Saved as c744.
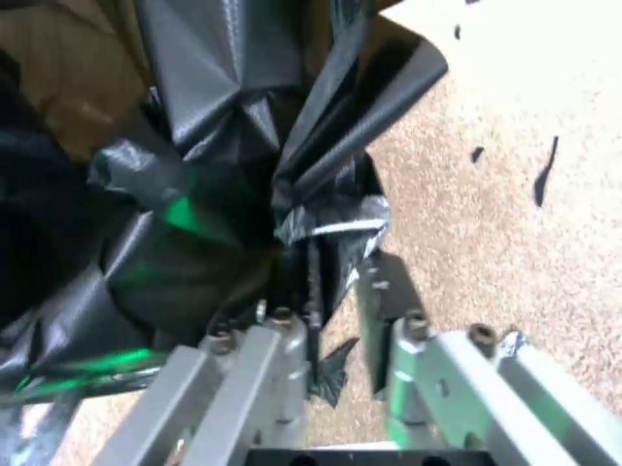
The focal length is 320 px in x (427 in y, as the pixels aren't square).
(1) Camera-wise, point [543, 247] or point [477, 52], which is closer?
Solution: Point [543, 247].
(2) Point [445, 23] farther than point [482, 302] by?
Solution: About 6.6 cm.
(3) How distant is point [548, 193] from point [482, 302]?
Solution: About 9.1 cm.
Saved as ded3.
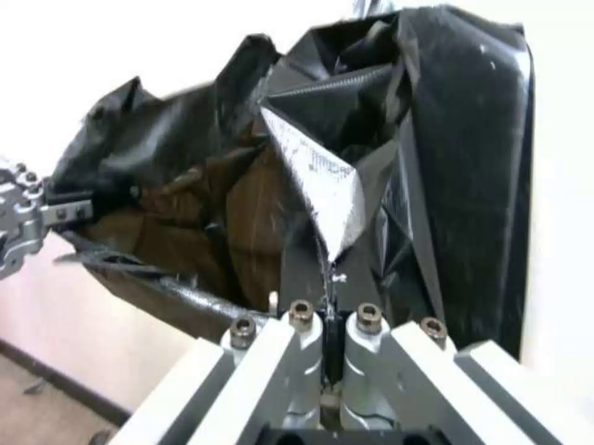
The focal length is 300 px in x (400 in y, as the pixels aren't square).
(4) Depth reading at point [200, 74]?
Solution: About 51.3 cm.
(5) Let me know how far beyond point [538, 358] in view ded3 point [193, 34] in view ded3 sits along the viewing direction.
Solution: About 14.6 cm.
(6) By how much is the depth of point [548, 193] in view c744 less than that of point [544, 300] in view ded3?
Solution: 8.4 cm.
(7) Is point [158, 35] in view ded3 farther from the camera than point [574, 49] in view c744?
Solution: Yes.
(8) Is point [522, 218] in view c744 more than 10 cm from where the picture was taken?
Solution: Yes.
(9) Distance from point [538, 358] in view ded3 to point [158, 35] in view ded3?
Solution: About 68.8 cm.
